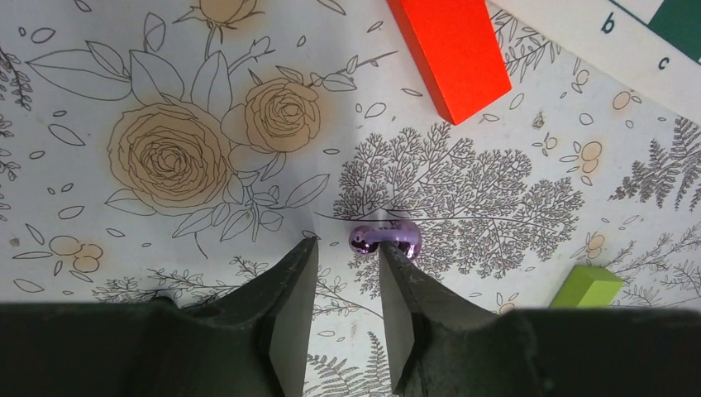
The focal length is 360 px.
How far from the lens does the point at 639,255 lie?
209 millimetres

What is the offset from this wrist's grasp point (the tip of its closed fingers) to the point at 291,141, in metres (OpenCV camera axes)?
(-0.020, -0.041, -0.021)

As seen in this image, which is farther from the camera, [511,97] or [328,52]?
[511,97]

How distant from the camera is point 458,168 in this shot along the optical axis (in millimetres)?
151

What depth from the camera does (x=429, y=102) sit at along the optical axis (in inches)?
5.28

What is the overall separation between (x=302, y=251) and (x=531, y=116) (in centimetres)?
10.8

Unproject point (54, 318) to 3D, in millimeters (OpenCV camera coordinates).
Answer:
(-28, 11, 33)

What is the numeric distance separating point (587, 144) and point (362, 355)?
0.15 metres

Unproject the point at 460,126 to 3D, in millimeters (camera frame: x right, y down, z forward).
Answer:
(43, -30, 142)

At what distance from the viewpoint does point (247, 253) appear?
0.15 meters

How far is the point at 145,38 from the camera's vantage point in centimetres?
10.4

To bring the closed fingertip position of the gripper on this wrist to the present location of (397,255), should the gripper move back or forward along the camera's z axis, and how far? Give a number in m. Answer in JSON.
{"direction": "back", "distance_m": 0.028}

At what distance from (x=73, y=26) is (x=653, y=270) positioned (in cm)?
30.7

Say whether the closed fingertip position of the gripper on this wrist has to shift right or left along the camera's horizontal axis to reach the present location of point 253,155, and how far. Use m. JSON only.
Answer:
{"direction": "left", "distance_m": 0.033}

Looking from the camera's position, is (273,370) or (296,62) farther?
(296,62)

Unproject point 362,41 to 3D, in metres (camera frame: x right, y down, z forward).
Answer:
(0.003, -0.054, 0.119)

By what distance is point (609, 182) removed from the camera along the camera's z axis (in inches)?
6.91

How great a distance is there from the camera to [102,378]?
3.0cm

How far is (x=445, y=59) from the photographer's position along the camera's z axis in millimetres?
115

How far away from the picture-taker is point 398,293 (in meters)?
0.09

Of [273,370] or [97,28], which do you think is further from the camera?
[97,28]

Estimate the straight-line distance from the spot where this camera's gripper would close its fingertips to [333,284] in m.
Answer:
0.03

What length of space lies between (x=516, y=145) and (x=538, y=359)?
0.453 ft

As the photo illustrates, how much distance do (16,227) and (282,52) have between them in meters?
0.11

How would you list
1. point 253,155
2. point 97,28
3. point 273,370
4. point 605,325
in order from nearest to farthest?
point 605,325
point 273,370
point 97,28
point 253,155

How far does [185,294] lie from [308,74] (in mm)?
103

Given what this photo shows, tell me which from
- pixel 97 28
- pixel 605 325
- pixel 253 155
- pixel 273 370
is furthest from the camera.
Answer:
pixel 253 155
